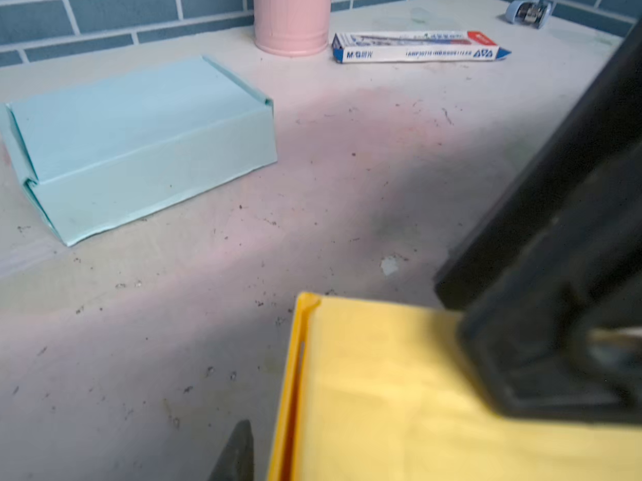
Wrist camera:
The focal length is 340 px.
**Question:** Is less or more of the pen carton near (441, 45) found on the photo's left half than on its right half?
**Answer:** less

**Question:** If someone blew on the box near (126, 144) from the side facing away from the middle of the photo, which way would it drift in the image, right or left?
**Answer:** right

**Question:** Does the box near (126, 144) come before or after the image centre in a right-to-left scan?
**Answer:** after

